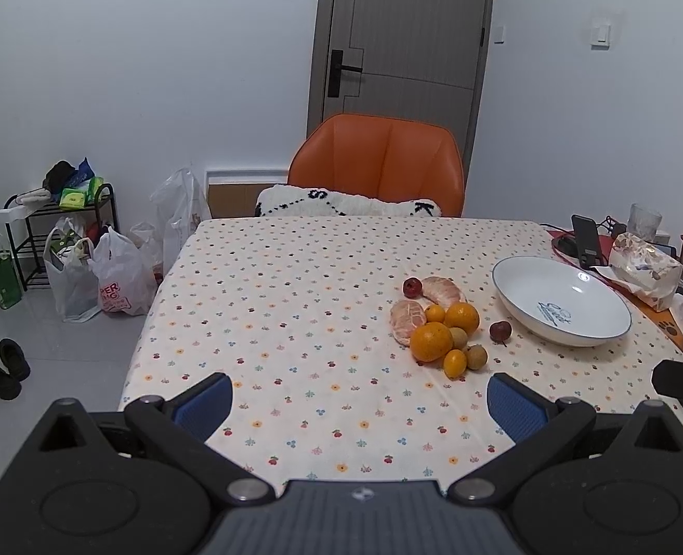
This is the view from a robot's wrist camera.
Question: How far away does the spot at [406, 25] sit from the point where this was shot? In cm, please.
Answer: About 157 cm.

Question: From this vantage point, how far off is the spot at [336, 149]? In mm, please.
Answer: I'd say 1034 mm.

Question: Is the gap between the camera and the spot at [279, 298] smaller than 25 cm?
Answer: no

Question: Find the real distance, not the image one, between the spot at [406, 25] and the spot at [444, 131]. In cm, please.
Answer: 103 cm or so.

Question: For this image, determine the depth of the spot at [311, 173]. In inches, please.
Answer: About 40 in.

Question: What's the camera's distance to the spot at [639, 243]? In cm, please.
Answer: The spot at [639, 243] sits about 53 cm away.

